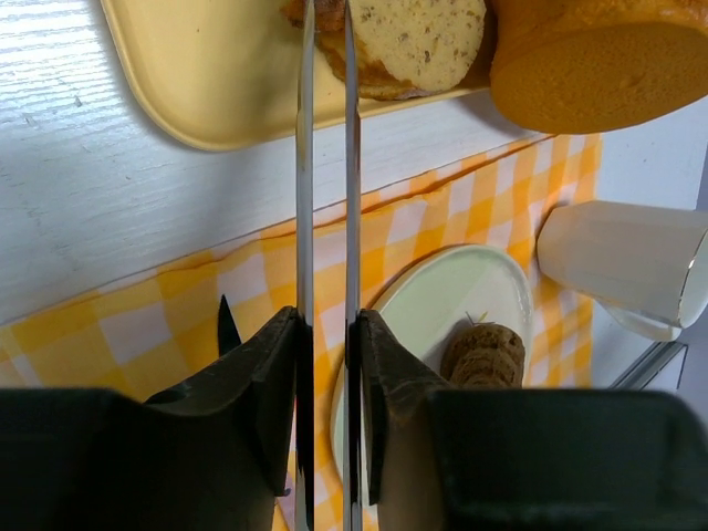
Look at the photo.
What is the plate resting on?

The plate is on a checkered cloth.

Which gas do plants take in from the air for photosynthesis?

Carbon dioxide

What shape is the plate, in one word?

Round

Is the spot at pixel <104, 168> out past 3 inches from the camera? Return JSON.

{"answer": true}

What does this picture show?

A gripper with two long, thin metal prongs reaches over a table toward a round piece of bread-like food on a yellow tray, with a checkered cloth, a plate and a white mug nearby.

